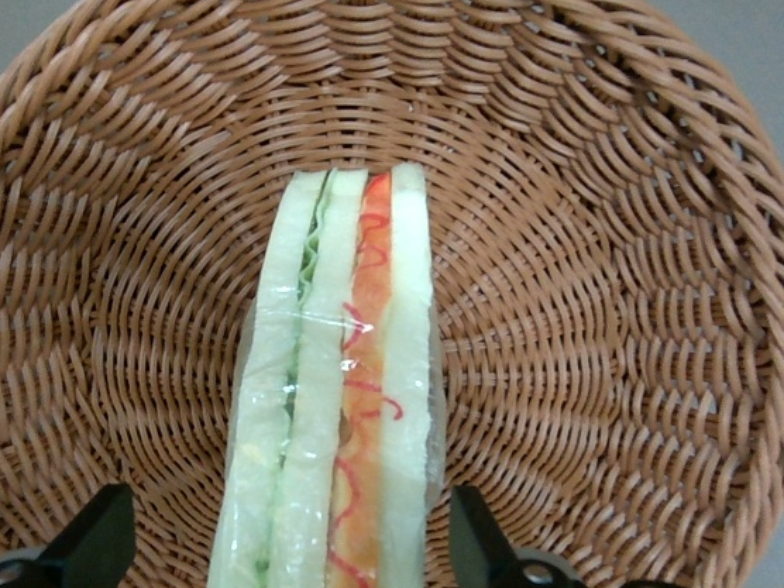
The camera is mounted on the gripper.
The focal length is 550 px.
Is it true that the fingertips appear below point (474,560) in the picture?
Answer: no
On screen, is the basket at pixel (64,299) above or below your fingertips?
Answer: above
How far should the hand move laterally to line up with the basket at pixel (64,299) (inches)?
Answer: 3.7 inches to the left
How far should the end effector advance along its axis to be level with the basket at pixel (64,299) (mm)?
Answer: ~60 millimetres
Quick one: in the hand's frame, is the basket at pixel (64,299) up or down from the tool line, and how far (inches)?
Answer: 2.0 inches up
